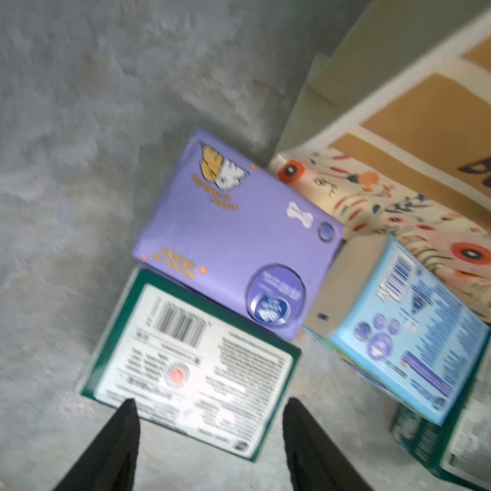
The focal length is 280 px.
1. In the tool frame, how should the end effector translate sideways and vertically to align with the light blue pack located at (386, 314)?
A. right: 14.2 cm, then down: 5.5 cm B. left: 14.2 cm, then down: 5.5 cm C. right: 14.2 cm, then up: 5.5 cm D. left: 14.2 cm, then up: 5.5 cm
A
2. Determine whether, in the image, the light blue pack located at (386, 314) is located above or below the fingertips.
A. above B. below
A
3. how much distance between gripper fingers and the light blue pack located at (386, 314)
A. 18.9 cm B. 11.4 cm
A
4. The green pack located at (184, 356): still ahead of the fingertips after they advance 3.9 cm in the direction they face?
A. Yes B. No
A
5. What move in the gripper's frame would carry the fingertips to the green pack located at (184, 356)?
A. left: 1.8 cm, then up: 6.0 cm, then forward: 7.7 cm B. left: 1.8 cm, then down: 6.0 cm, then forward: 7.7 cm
B
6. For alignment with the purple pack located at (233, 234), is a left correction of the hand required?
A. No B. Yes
A
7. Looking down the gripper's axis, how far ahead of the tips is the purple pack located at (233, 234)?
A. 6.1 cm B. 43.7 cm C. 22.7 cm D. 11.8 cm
D
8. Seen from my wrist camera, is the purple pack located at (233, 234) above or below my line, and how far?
up: 0.9 cm
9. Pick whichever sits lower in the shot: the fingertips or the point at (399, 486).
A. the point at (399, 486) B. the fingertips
A
